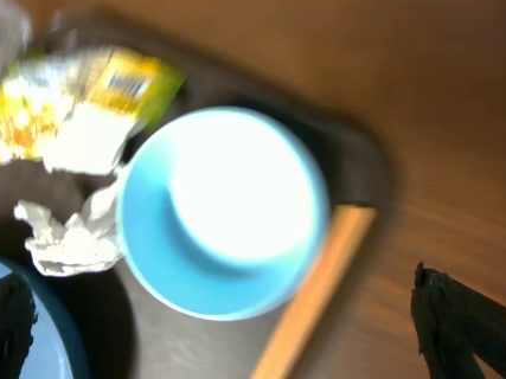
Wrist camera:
**Question:** gripper too close to the black tray at pixel <148, 342>. which way should it move sideways, left or right?
**Answer:** Right

**Question:** To place the black tray at pixel <148, 342> at the bowl at pixel <222, 207>, would a person move it down or up in the picture?
**Answer:** Up

